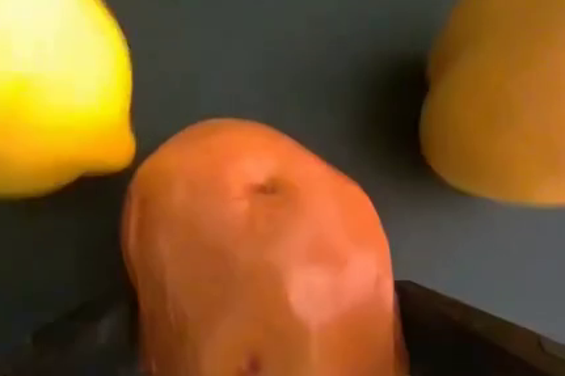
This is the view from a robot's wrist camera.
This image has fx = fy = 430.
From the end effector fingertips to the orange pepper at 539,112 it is 8 centimeters.
